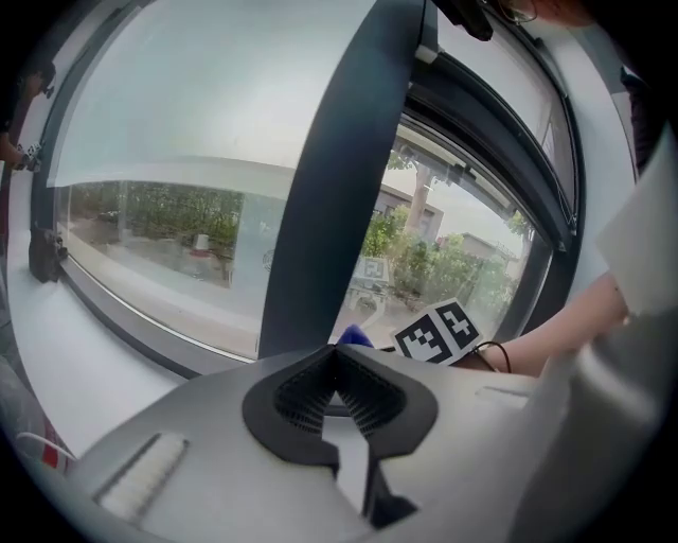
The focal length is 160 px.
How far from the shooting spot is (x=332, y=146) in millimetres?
110

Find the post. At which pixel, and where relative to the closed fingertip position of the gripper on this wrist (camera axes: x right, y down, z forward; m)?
[340, 179], offset (-0.005, -0.126, 0.009)

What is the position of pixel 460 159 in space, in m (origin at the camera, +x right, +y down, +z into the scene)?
(0.270, -0.242, 0.257)

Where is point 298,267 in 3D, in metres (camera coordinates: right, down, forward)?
(-0.035, -0.002, 0.143)

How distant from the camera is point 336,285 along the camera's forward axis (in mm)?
150

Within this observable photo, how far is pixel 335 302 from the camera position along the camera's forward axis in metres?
0.154

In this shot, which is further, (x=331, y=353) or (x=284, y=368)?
(x=331, y=353)

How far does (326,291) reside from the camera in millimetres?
151

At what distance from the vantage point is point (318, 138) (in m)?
0.109

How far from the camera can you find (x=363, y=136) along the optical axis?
11.2cm

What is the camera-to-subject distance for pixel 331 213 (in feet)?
0.425

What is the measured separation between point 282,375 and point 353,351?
1.84 inches

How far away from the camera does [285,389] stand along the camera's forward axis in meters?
0.060

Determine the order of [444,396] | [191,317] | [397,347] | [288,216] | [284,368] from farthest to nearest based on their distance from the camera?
1. [191,317]
2. [397,347]
3. [288,216]
4. [284,368]
5. [444,396]

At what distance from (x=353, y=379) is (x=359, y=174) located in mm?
150

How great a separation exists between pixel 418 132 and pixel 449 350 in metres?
0.363

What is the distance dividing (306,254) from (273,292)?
5.0 cm
